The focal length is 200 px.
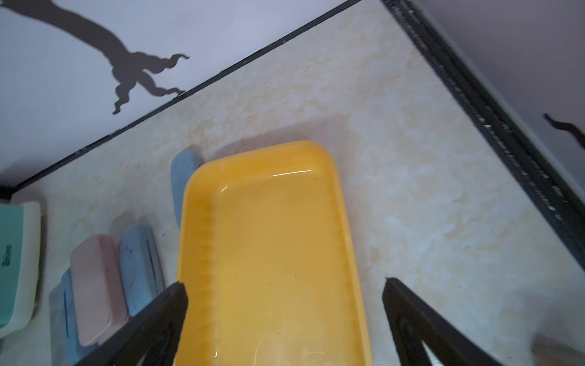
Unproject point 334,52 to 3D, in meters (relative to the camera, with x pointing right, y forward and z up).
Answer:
(0.102, 0.433, 0.246)

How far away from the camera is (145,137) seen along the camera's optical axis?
0.526 meters

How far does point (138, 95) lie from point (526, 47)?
0.749 metres

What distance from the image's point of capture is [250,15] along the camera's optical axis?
45.1 cm

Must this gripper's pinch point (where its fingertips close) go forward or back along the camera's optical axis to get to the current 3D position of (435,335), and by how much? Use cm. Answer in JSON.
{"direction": "back", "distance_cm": 3.4}

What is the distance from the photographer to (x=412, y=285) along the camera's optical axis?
0.923ft

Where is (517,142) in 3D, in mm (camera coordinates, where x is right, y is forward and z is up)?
(355, 313, 50)

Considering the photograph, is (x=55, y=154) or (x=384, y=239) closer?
(x=384, y=239)

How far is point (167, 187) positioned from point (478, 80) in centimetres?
63.8

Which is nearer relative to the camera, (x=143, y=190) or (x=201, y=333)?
(x=201, y=333)

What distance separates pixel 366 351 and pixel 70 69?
27.39 inches

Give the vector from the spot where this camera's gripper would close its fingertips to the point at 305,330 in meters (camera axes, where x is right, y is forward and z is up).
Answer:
(0.028, 0.201, -0.155)

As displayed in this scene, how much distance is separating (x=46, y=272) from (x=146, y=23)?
1.893ft

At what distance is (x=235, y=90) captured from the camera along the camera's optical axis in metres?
0.484

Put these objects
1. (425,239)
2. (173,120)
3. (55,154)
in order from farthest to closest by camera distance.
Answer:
(55,154) → (173,120) → (425,239)

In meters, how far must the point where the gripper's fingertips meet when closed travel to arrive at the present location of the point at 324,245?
0.240

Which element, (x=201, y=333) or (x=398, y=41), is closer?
(x=201, y=333)

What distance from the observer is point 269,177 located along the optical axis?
378 millimetres

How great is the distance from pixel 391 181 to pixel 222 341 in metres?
0.355

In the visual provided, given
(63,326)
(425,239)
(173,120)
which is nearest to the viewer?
(425,239)

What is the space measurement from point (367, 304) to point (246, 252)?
0.662ft

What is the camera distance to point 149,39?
1.408 ft

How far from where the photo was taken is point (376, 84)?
0.385 meters

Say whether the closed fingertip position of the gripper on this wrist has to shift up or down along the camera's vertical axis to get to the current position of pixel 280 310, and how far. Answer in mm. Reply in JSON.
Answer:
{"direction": "down", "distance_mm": 138}

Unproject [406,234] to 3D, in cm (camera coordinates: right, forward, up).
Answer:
(17.7, 30.1, -7.7)

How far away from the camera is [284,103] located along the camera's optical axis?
1.416ft

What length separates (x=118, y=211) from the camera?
476 mm
